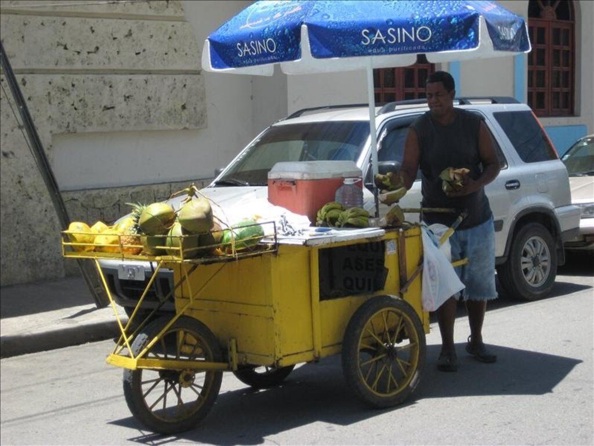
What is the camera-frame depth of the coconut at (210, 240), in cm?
512.5
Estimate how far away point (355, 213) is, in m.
5.793
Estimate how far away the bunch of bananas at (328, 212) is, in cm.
583.6
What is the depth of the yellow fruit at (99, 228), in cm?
557.4
